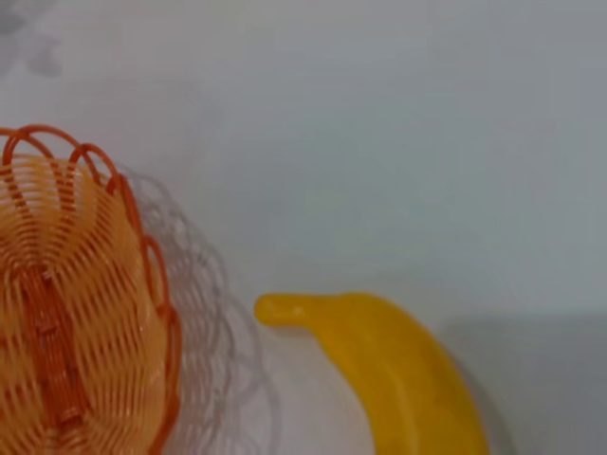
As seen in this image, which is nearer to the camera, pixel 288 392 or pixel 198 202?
pixel 288 392

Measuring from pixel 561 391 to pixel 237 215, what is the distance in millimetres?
157

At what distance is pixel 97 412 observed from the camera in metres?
0.229

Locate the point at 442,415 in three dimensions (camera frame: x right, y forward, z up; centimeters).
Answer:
(4.2, 18.4, -6.0)

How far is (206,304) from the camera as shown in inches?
10.02

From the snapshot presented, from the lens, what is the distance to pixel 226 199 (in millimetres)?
282

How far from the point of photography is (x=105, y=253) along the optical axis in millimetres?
264

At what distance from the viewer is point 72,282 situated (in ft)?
0.862

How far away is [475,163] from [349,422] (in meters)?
0.131

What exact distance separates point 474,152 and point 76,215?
0.627 ft

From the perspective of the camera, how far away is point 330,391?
0.226m

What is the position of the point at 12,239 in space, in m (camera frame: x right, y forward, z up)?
(-0.142, 0.278, -0.005)

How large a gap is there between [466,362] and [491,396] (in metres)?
0.015

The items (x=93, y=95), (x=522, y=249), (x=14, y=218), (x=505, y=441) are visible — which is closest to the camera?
(x=505, y=441)

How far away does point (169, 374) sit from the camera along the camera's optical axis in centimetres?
21.1

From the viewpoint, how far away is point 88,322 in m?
0.251

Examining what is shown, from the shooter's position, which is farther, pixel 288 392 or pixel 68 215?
pixel 68 215
